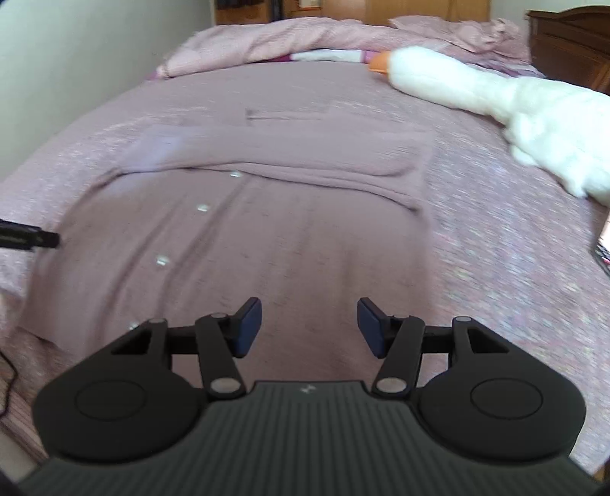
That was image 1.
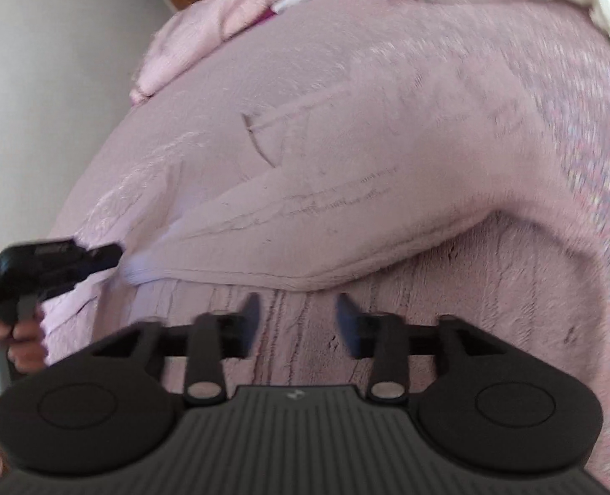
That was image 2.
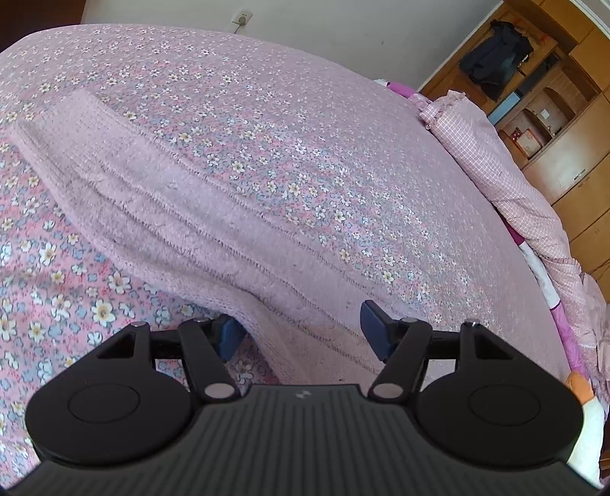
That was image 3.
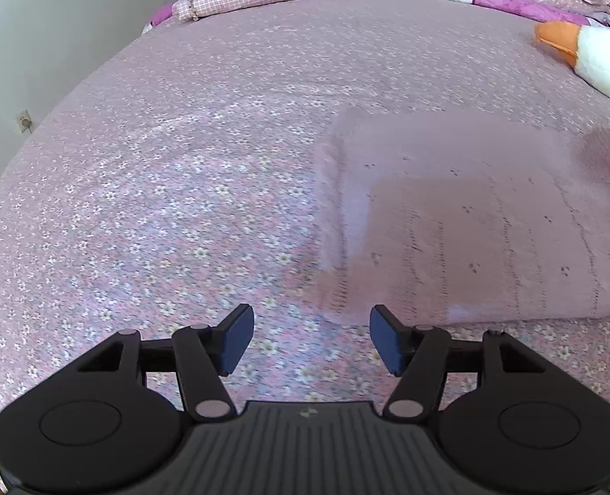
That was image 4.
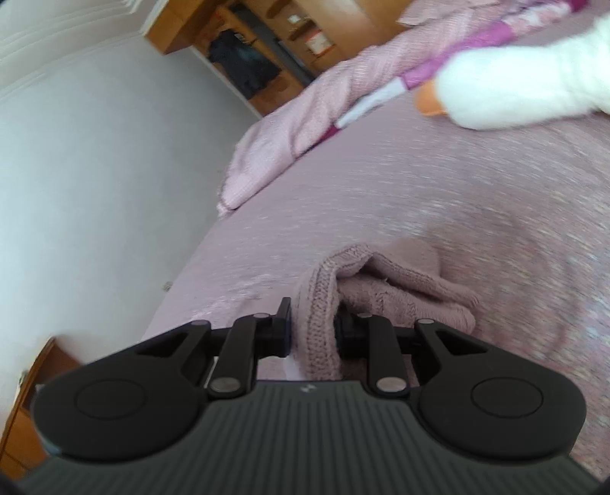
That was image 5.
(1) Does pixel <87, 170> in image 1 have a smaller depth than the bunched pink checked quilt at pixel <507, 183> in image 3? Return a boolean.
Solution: true
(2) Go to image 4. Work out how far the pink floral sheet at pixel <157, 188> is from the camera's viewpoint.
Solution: ~13.5 inches
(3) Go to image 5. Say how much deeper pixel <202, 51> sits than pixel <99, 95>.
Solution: ~43.2 inches
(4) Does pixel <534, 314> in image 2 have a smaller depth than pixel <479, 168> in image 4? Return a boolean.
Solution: true
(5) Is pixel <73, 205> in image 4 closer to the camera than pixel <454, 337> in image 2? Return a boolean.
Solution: false
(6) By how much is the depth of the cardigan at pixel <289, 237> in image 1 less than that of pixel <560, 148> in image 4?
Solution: 2.0 inches
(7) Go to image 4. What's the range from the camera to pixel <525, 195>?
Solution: ~10.2 inches
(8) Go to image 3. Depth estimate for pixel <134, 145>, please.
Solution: ~7.0 inches
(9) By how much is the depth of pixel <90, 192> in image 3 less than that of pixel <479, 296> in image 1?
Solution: 2.6 inches
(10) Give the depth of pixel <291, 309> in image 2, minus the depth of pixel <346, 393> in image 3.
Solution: 5.8 inches
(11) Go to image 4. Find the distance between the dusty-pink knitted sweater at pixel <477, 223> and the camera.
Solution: ~9.9 inches
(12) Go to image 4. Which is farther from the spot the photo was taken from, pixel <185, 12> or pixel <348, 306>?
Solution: pixel <185, 12>
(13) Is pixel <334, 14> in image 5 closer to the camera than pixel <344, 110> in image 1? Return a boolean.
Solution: false
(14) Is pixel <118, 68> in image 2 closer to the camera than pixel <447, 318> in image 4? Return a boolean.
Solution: false
